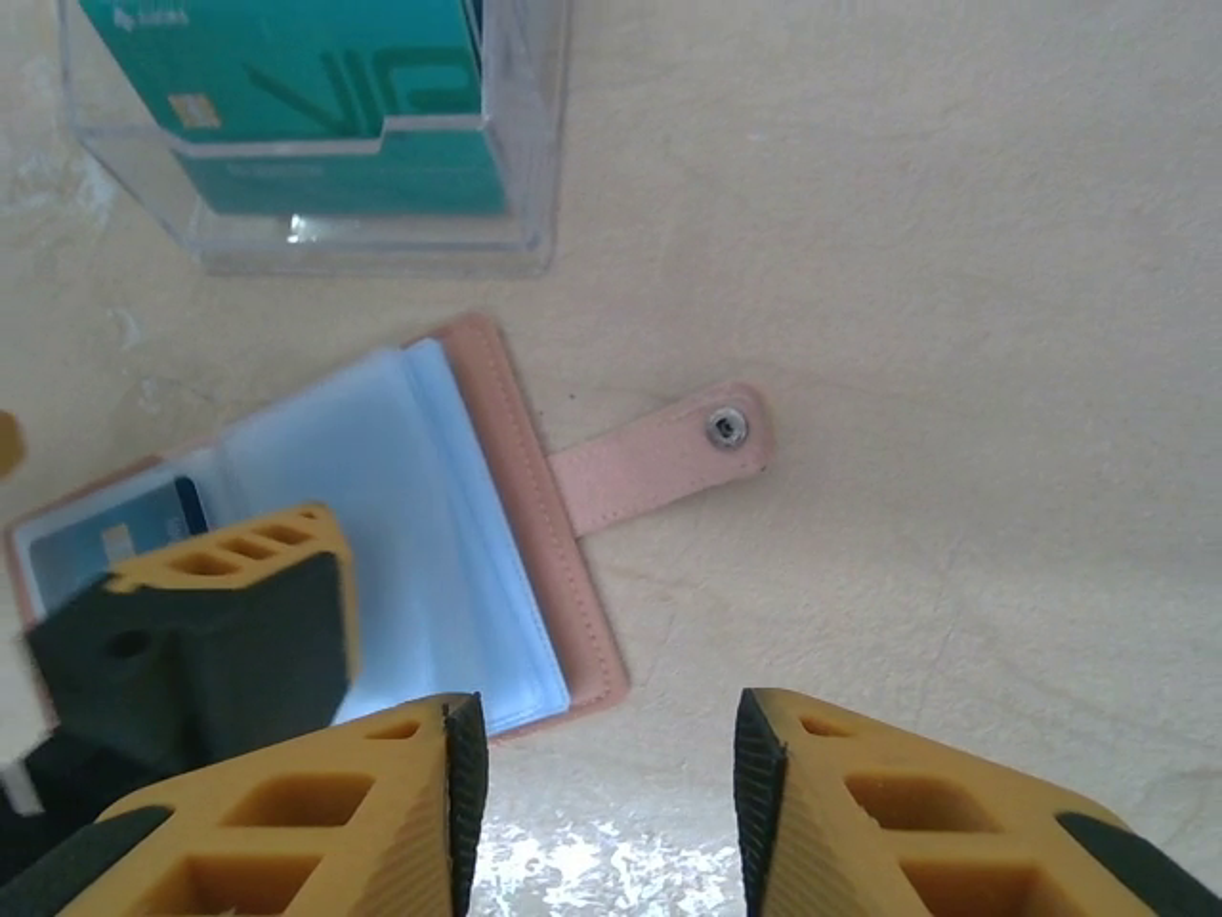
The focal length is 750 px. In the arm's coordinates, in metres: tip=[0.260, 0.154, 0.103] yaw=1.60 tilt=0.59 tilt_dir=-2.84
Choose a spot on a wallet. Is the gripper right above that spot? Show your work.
Wallet: at (464, 524)
Where the gripper would land: (682, 627)
Gap right in the image ≈ -0.055 m
Gap up in the image ≈ 0.025 m
Image right, in the arm's axes = (cos(yaw), sin(yaw)) = (cos(1.60), sin(1.60)) = (-0.029, 1.000)
Image up, in the arm's axes = (-sin(yaw), cos(yaw)) = (-1.000, -0.029)
Move = gap right * image right + gap up * image up = -0.055 * (-0.029, 1.000) + 0.025 * (-1.000, -0.029) = (-0.023, -0.056) m
New position = tip + move = (0.260, 0.154) + (-0.023, -0.056) = (0.237, 0.098) m
Distance to move = sqrt((-0.023)^2 + (-0.056)^2) = 0.061 m
Lined up (within 0.02 m)? 0.061 >= 0.02, so no
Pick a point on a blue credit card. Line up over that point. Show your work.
Blue credit card: at (73, 554)
Where the gripper would land: (682, 627)
Gap right in the image ≈ -0.172 m
Gap up in the image ≈ 0.016 m
Image right, in the arm's axes = (cos(yaw), sin(yaw)) = (cos(1.60), sin(1.60)) = (-0.029, 1.000)
Image up, in the arm's axes = (-sin(yaw), cos(yaw)) = (-1.000, -0.029)
Move = gap right * image right + gap up * image up = -0.172 * (-0.029, 1.000) + 0.016 * (-1.000, -0.029) = (-0.011, -0.172) m
New position = tip + move = (0.260, 0.154) + (-0.011, -0.172) = (0.249, -0.018) m
Distance to move = sqrt((-0.011)^2 + (-0.172)^2) = 0.172 m
Already lined up (within 0.02 m)? 0.172 >= 0.02, so no
